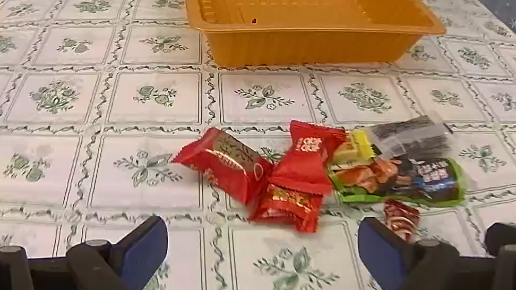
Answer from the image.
farther from camera: the orange tray or the red candy at pixel (x=231, y=166)?
orange tray
